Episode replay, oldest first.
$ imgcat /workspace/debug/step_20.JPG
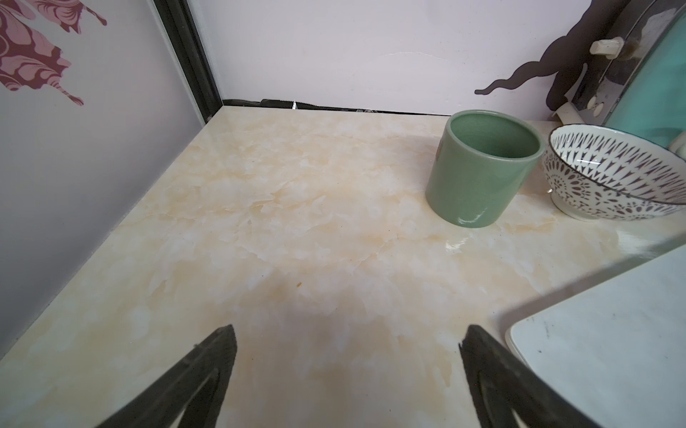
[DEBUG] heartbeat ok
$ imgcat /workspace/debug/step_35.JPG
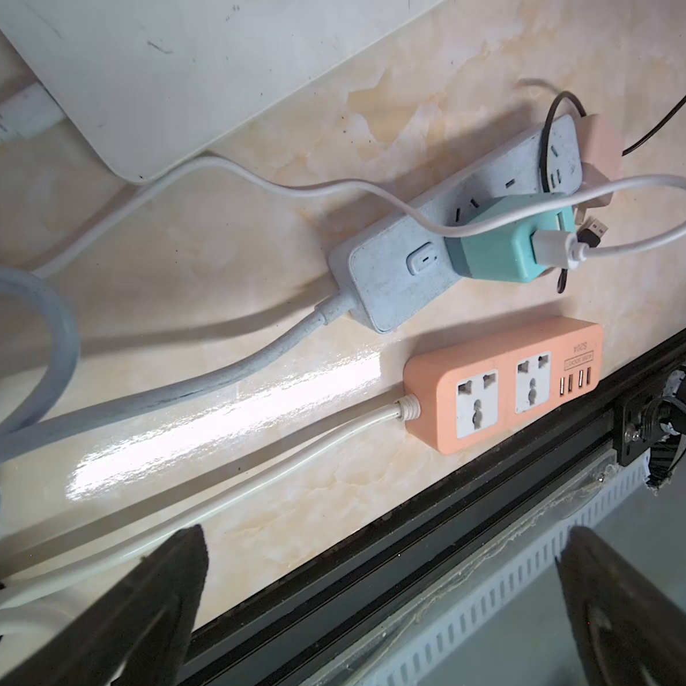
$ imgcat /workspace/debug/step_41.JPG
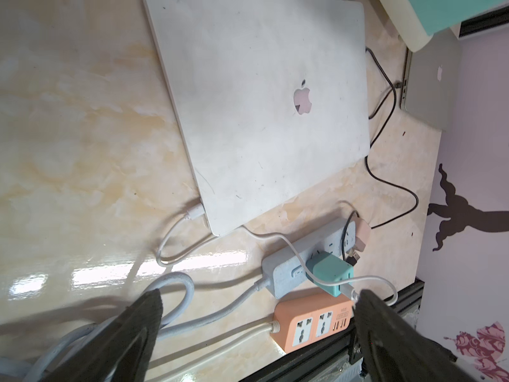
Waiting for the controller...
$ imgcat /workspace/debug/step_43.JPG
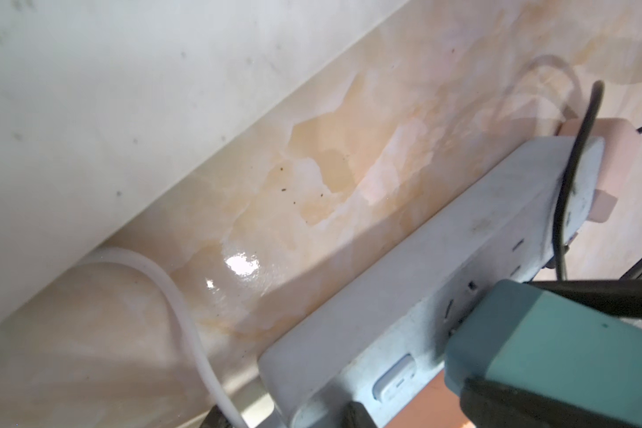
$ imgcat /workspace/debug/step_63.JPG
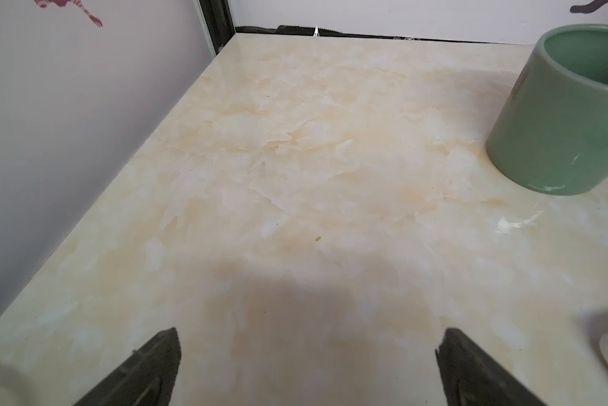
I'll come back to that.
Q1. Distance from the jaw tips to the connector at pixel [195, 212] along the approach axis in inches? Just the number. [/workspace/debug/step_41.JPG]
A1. 4.3

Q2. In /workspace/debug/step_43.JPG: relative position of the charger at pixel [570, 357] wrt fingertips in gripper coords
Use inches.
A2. right 3.2, up 1.0, forward 0.0

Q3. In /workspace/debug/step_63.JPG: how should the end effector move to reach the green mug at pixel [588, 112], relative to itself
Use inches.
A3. right 6.3, up 2.2, forward 3.7

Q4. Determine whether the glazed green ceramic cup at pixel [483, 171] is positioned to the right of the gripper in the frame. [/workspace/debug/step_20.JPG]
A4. yep

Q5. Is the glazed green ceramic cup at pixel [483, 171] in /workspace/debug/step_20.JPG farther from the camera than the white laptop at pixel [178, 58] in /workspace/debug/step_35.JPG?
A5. yep

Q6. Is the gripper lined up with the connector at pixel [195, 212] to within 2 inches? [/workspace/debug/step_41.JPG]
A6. nope

